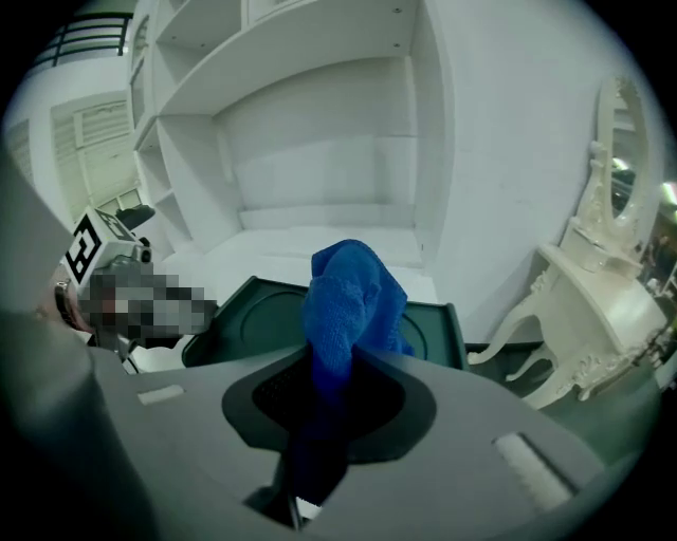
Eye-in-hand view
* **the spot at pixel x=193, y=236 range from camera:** 0.440m.
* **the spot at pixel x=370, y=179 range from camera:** 0.438m.
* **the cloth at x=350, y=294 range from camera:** 0.098m.
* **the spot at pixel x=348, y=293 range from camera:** 0.098m.
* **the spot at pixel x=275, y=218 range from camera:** 0.571m.
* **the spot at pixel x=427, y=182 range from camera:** 0.284m.
